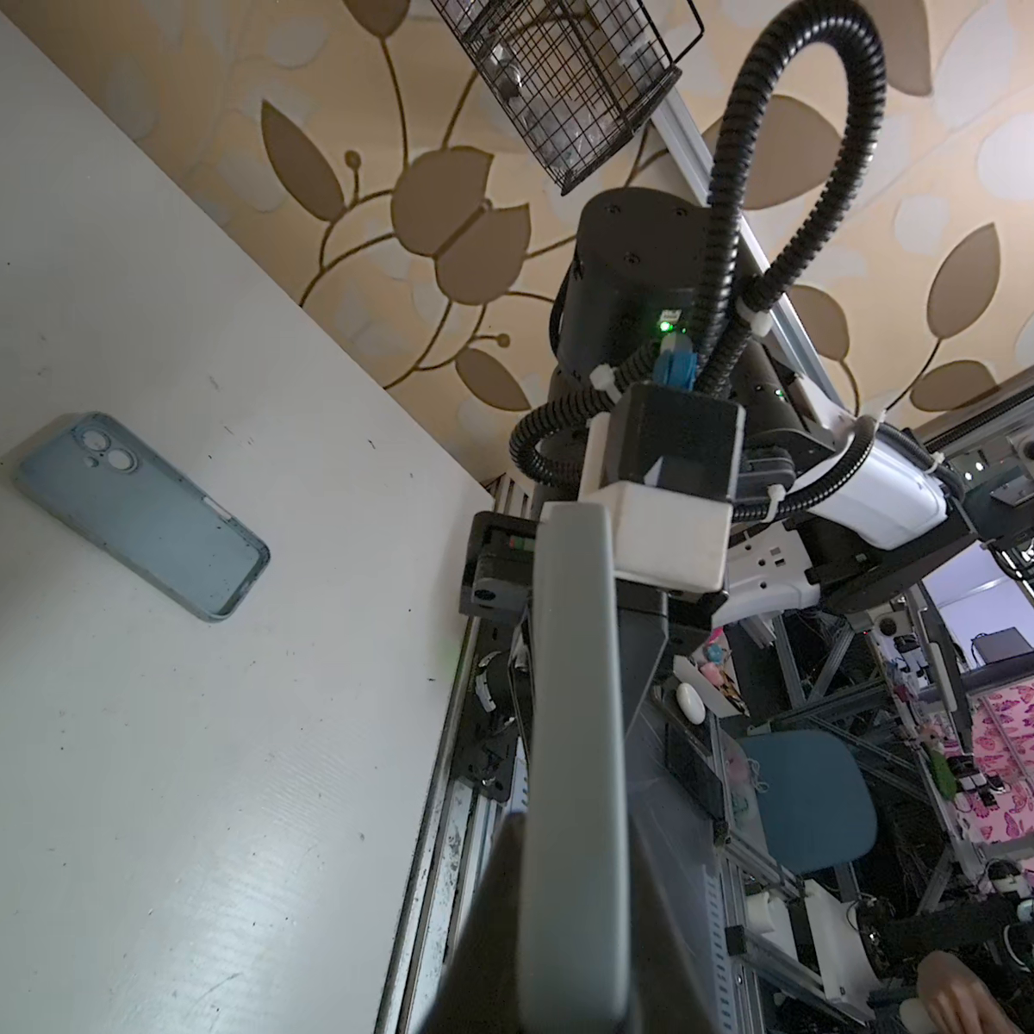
What gripper opening do I need for the empty blue case located at x=142, y=514? Round it. Don't use digits.
seven centimetres
